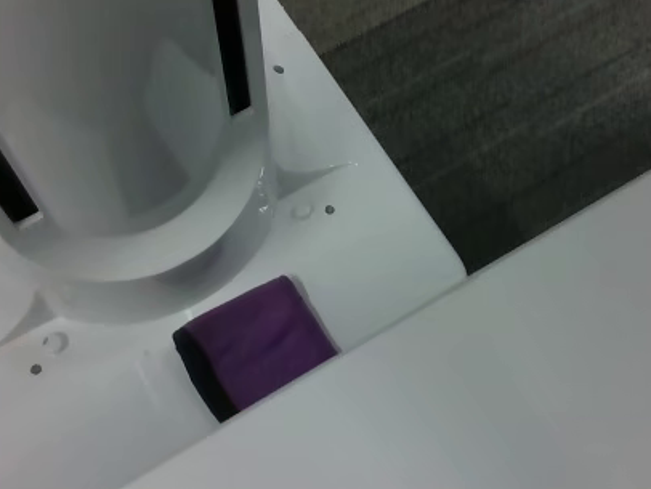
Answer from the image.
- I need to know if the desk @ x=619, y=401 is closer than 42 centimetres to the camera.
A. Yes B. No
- A
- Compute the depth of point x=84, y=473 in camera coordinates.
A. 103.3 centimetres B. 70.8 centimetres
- B
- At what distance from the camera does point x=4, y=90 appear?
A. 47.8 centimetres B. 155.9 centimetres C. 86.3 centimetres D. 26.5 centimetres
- A
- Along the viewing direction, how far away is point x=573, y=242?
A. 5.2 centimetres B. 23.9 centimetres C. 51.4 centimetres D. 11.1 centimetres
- B
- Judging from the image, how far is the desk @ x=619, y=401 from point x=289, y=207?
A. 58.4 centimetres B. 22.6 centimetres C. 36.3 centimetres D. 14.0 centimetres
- A
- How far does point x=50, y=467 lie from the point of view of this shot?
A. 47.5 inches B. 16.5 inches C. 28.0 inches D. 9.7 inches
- C
